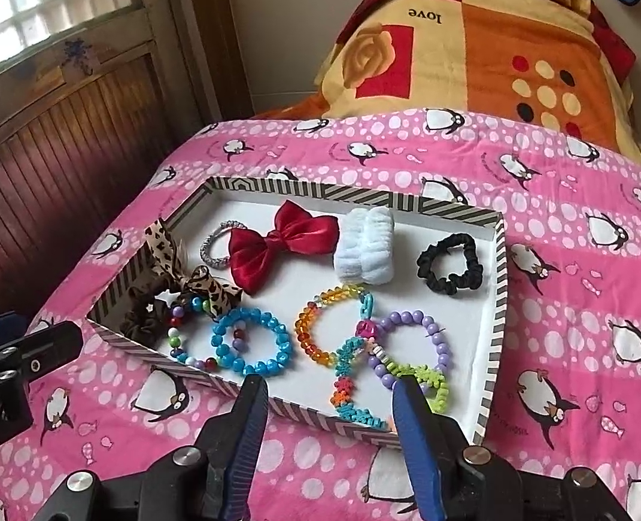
Do you think the surface at <128, 276> or the surface at <328, 120> is closer to the camera? Tell me briefly. Answer: The surface at <128, 276>, I think.
the surface at <452, 505> vs the surface at <127, 469>, which is further away
Tell me briefly. Answer: Farther: the surface at <127, 469>
Estimate how far from the lens the surface at <154, 514> is. Round it. Tell me briefly. Answer: 5 cm, roughly.
Could you tell me how far apart the surface at <128, 276> and the surface at <154, 514> really are? Round it. Tell me briefly. Answer: Around 32 cm.
Straight-line distance, the surface at <468, 382> to the surface at <452, 505>? Round it. Tell me briefly. Answer: Straight line: 20 cm.
For this image, determine the depth of the surface at <354, 328>. Round it. Tell me briefly. Answer: 29 cm.
How far is the surface at <468, 382> from where the picture was taken? Round it. Answer in a sentence. Answer: I'd estimate 24 cm.
Please determine how far apart the surface at <328, 120> and the surface at <354, 328> are. Round it. Tell me briefly. Answer: Around 35 cm, point to point.
